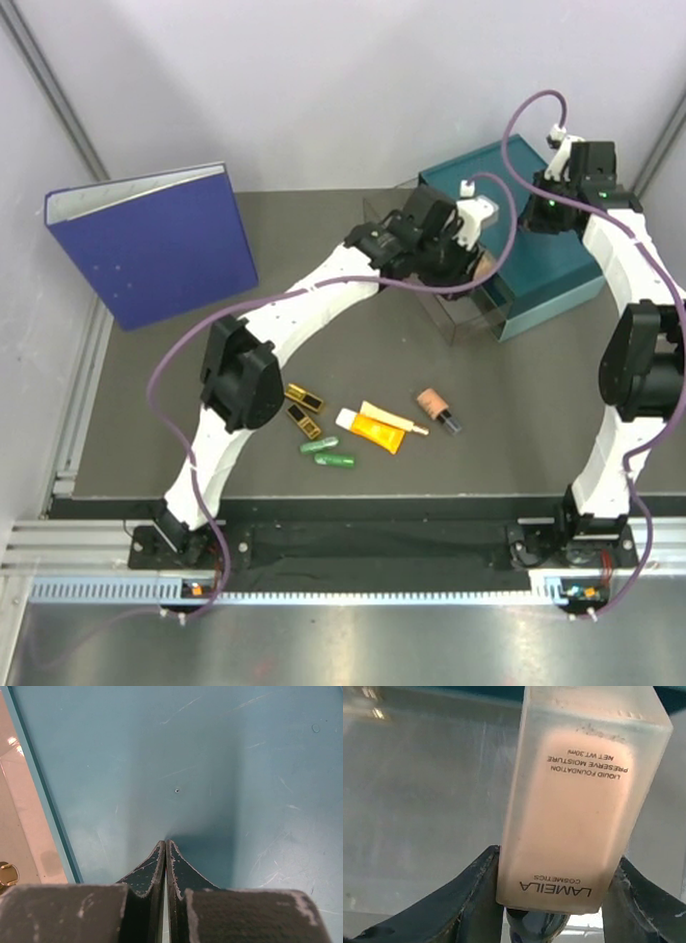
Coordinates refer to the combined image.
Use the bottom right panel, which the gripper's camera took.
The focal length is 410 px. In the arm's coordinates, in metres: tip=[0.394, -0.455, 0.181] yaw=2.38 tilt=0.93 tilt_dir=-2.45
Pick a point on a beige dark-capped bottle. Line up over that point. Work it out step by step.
Beige dark-capped bottle: at (581, 788)
Spot straight below the gripper: (552, 855)
Error right in the picture ≈ -0.001 m
Error up in the picture ≈ 0.020 m
Picture right, in the arm's axes = (cos(yaw), sin(yaw)) = (cos(2.38), sin(2.38)) = (-0.724, 0.690)
Picture up, in the arm's axes = (-sin(yaw), cos(yaw)) = (-0.690, -0.724)
Move = error right × picture right + error up × picture up = -0.001 × (-0.724, 0.690) + 0.020 × (-0.690, -0.724) = (-0.013, -0.015) m
New position = tip + move = (0.394, -0.455) + (-0.013, -0.015) = (0.381, -0.470) m
Length of the move = √((-0.013)² + (-0.015)²) = 0.01985 m
Lined up already (within 0.02 m)? 0.01985 < 0.02, so yes
